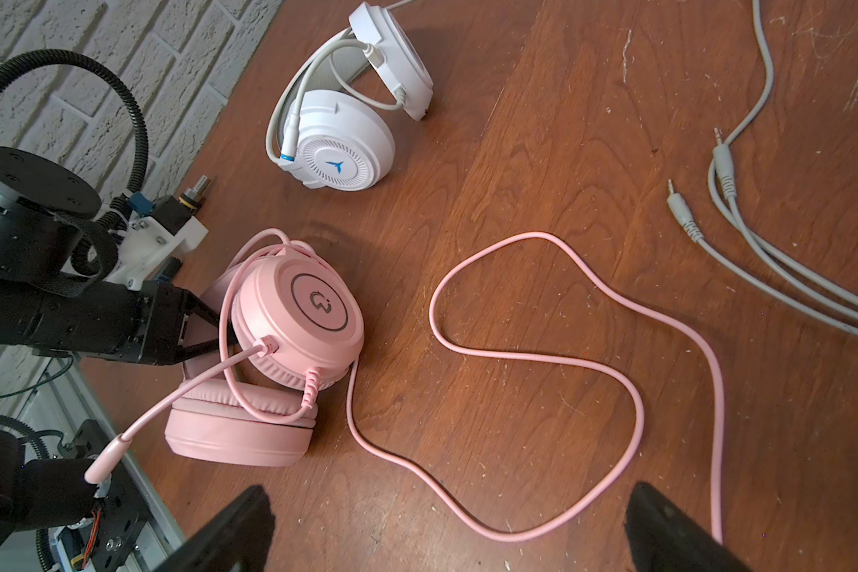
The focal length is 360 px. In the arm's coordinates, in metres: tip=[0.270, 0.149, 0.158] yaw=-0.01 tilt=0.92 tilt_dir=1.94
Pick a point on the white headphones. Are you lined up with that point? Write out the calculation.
White headphones: pixel (337, 153)
Spot straight below the gripper: (549, 468)
Offset right in the picture ≈ -0.147 m
Offset up in the picture ≈ 0.241 m
Picture right, in the arm's axes = (cos(yaw), sin(yaw)) = (cos(-0.01), sin(-0.01)) = (1.000, -0.010)
Picture up, in the arm's axes = (-sin(yaw), cos(yaw)) = (0.010, 1.000)
Move = offset right × picture right + offset up × picture up = -0.147 × (1.000, -0.010) + 0.241 × (0.010, 1.000) = (-0.145, 0.242) m
Goal = tip + move = (0.270, 0.149) + (-0.145, 0.242) = (0.125, 0.391) m
Distance to move = √((-0.145)² + 0.242²) = 0.282 m
Lined up (within 0.02 m)? 0.282 ≥ 0.02, so no
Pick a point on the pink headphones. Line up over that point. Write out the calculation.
Pink headphones: pixel (298, 314)
Spot straight below the gripper: (549, 468)
Offset right in the picture ≈ -0.146 m
Offset up in the picture ≈ 0.094 m
Picture right, in the arm's axes = (cos(yaw), sin(yaw)) = (cos(-0.01), sin(-0.01)) = (1.000, -0.010)
Picture up, in the arm's axes = (-sin(yaw), cos(yaw)) = (0.010, 1.000)
Move = offset right × picture right + offset up × picture up = -0.146 × (1.000, -0.010) + 0.094 × (0.010, 1.000) = (-0.145, 0.095) m
Goal = tip + move = (0.270, 0.149) + (-0.145, 0.095) = (0.125, 0.244) m
Distance to move = √((-0.145)² + 0.095²) = 0.173 m
Lined up before the move (within 0.02 m)? 0.173 ≥ 0.02, so no
